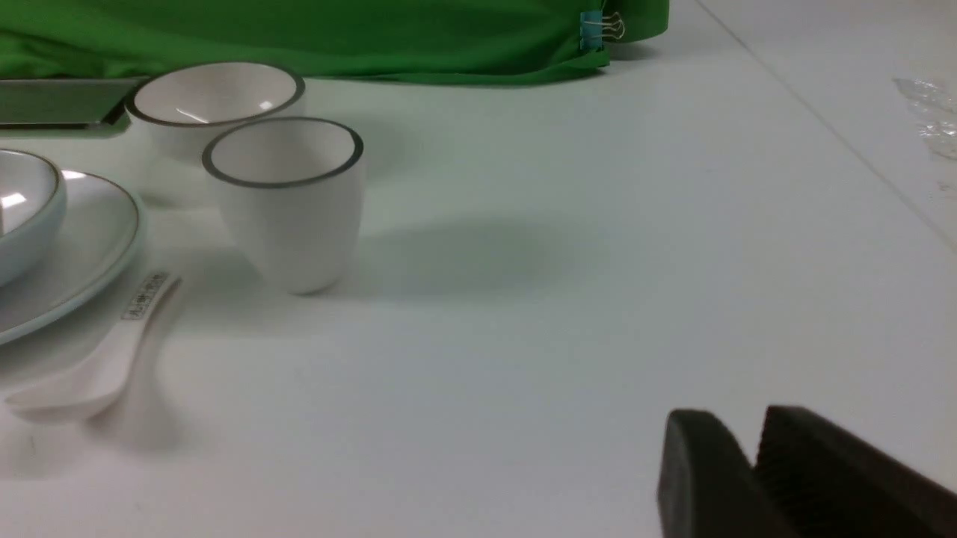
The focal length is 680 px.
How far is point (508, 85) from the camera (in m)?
0.633
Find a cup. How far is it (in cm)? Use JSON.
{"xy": [284, 165], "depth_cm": 37.7}
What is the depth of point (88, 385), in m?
0.311
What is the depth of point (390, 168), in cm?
49.8
